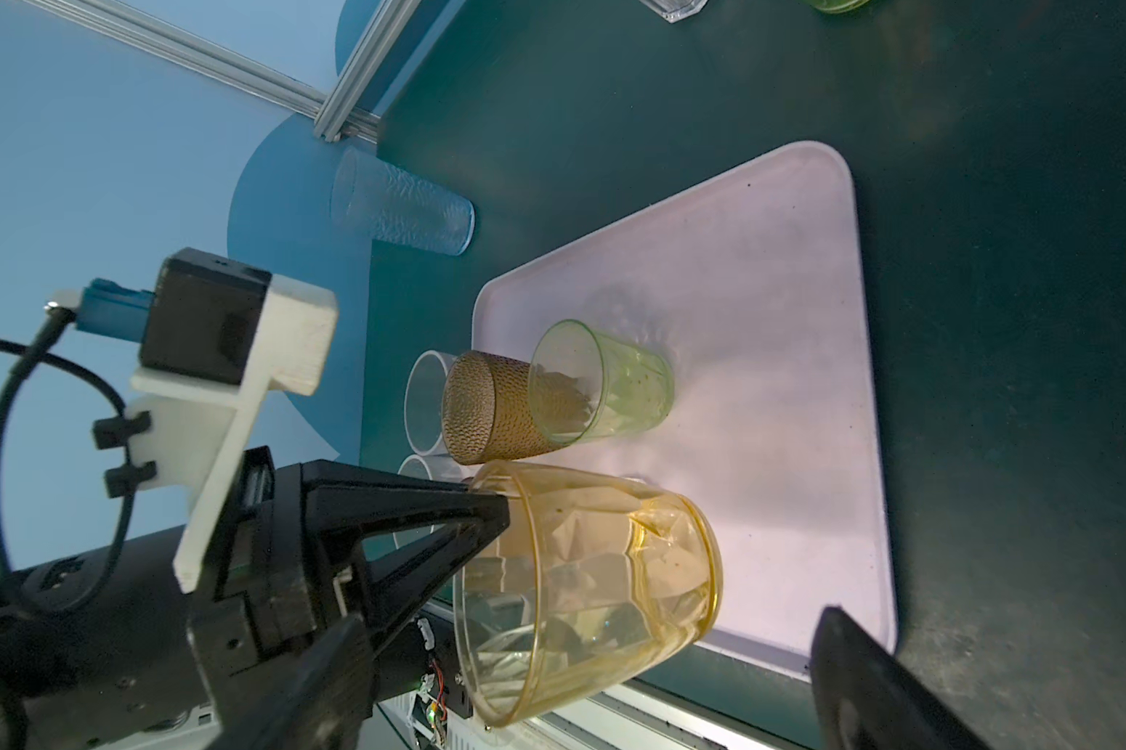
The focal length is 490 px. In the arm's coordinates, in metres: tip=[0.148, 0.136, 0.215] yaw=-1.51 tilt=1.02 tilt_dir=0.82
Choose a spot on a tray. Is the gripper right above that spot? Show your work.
Tray: at (723, 278)
Where the gripper would land: (900, 533)
Gap right in the image ≈ -0.083 m
Gap up in the image ≈ 0.141 m
Image right, in the arm's axes = (cos(yaw), sin(yaw)) = (cos(-1.51), sin(-1.51)) = (0.061, -0.998)
Image up, in the arm's axes = (-sin(yaw), cos(yaw)) = (0.998, 0.061)
Move = gap right × image right + gap up × image up = -0.083 × (0.061, -0.998) + 0.141 × (0.998, 0.061) = (0.136, 0.091) m
Goal = tip + move = (0.148, 0.136) + (0.136, 0.091) = (0.284, 0.227) m
Length of the move = √(0.136² + 0.091²) = 0.164 m
Lined up (within 0.02 m)? 0.164 ≥ 0.02, so no
